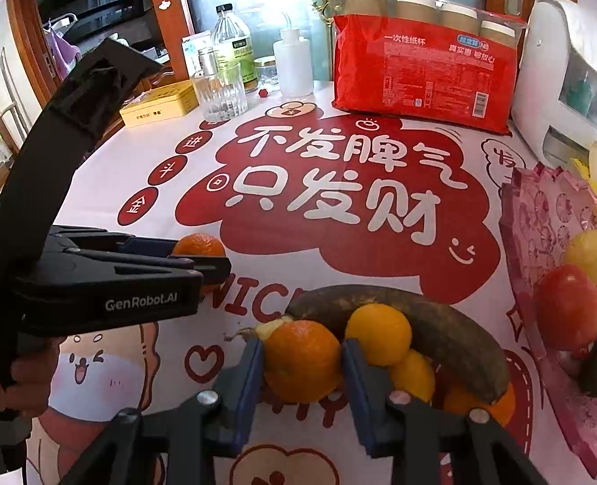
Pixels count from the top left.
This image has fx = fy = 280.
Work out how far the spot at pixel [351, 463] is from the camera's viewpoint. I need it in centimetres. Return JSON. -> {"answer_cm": 11.7}
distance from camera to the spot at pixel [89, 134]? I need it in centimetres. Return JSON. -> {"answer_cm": 6.7}
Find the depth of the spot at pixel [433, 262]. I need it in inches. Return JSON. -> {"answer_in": 7.8}
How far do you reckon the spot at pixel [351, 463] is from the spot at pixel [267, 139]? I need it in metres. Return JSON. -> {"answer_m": 0.350}
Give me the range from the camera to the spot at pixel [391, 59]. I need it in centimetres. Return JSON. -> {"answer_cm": 28.7}
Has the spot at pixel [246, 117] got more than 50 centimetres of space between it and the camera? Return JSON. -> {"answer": false}
